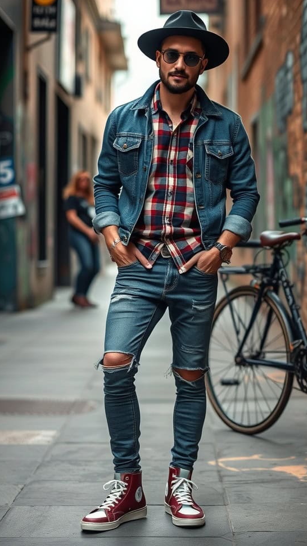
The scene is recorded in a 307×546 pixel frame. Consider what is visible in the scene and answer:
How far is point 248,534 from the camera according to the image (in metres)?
5.42

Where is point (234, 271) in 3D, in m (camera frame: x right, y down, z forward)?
(0.44, -0.01, 8.09)

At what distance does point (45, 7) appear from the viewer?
1938 cm

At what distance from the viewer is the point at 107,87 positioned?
4633 centimetres

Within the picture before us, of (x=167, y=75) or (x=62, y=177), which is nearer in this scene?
(x=167, y=75)

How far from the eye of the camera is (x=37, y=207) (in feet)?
71.3

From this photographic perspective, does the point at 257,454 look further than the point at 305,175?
No

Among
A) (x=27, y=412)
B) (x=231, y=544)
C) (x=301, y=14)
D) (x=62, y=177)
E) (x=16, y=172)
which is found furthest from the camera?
(x=62, y=177)

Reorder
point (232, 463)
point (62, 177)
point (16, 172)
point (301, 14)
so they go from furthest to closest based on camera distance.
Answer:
point (62, 177)
point (16, 172)
point (301, 14)
point (232, 463)

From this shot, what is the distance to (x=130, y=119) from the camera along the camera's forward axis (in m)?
5.88

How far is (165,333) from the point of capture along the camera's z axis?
15.7 metres

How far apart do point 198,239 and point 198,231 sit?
3 cm

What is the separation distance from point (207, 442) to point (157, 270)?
2201 mm

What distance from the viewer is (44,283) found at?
22.1m

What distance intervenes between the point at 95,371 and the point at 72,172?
17.6 meters

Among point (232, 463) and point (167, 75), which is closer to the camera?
point (167, 75)

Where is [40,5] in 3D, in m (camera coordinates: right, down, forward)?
(-1.49, -3.53, 19.38)

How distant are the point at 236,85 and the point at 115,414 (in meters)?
24.6

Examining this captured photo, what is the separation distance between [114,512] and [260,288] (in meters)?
2.57

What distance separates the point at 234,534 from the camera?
543 cm

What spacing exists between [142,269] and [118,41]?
1471 inches

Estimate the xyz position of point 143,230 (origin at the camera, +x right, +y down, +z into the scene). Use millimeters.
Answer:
(-39, -166, 5803)

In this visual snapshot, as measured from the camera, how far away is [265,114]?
64.3 feet
